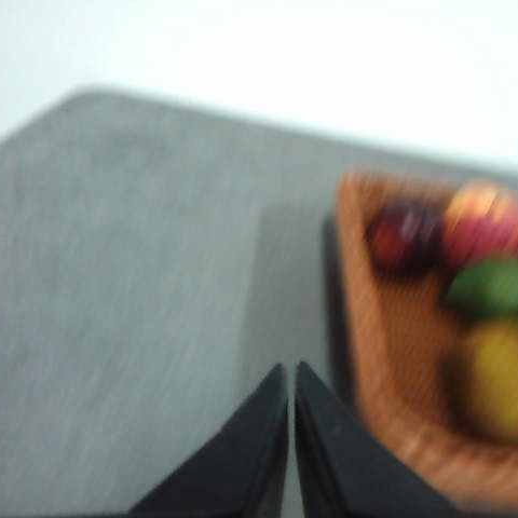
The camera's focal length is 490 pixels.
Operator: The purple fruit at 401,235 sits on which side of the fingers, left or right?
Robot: right
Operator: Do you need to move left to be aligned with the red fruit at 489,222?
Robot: No.
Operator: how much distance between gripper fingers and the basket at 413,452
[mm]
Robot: 113
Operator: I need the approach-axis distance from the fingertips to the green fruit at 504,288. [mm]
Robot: 211
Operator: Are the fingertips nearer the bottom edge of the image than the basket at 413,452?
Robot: No.
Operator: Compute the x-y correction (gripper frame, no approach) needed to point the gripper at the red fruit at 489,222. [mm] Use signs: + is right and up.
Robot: [+154, -37]
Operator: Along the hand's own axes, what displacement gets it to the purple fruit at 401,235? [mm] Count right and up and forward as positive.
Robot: [+84, -44, +255]
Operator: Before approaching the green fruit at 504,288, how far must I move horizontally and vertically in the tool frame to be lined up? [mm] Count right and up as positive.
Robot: [+148, -69]
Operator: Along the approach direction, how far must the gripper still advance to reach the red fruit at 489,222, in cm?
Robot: 26.6
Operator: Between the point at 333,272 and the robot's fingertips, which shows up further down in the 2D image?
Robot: The robot's fingertips.
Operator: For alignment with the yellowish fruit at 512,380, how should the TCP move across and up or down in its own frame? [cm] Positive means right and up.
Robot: [+12.1, -8.7]
